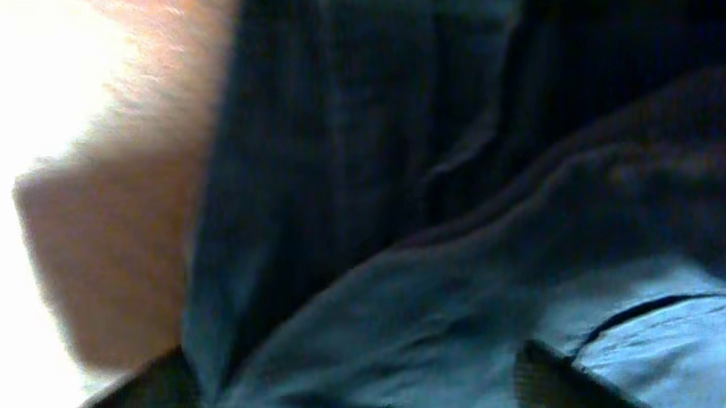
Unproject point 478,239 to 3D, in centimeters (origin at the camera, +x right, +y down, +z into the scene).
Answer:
(2.5, 0.7, 9.2)

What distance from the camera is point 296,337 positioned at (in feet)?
0.31

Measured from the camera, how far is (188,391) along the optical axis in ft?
0.28

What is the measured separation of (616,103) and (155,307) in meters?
0.10

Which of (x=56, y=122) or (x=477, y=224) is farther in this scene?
(x=477, y=224)

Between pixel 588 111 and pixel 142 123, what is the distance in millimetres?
85

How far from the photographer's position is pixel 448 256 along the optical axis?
0.09 m

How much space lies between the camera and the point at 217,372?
0.09 m

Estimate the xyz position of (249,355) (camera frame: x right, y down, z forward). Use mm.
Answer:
(-25, 33, 92)

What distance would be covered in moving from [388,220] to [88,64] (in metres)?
0.06

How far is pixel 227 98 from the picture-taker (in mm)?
76

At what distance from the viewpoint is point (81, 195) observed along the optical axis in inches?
2.96

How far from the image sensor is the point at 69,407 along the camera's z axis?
8.8cm

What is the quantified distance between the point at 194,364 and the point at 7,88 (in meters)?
0.06

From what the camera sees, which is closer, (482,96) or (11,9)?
(11,9)

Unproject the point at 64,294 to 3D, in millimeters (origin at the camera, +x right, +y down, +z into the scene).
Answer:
(-57, 17, 80)

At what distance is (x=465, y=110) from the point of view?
0.08m

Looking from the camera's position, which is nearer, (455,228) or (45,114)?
(45,114)

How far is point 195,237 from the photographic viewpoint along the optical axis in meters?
0.08
